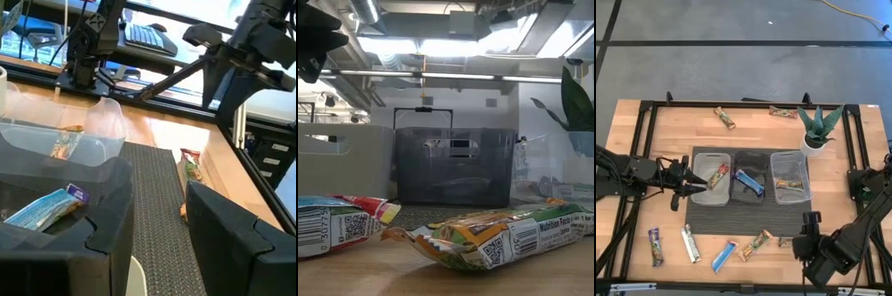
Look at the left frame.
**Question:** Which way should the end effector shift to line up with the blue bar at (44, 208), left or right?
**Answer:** left

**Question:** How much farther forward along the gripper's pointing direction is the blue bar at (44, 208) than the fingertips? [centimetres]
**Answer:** 17.3 centimetres

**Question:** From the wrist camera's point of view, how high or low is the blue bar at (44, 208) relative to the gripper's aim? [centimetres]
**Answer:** 11.9 centimetres down

